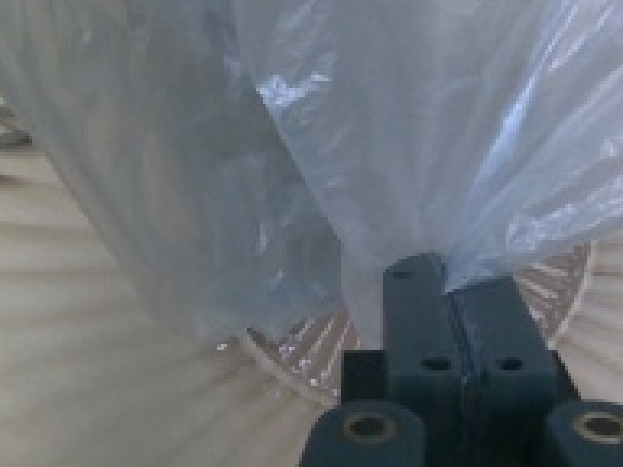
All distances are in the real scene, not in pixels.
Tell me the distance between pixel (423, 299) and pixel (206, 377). About 8.7 inches
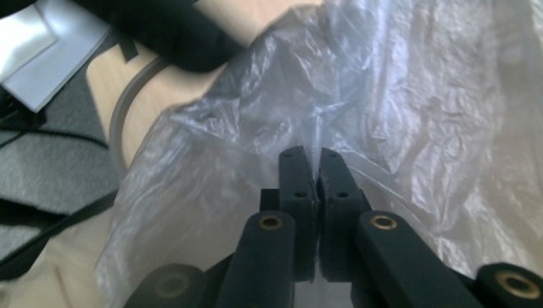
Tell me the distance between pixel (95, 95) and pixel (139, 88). About 2.8 inches
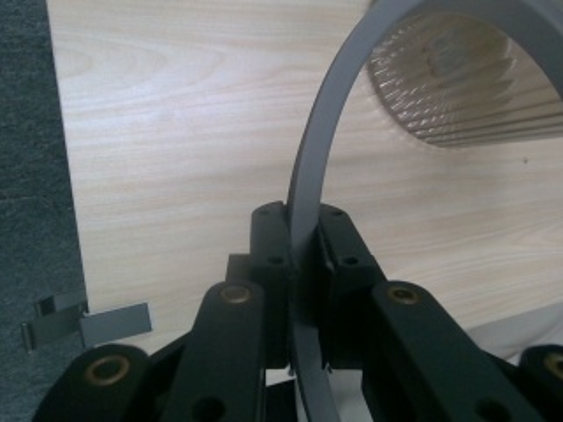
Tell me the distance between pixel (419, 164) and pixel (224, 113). About 7.1 inches
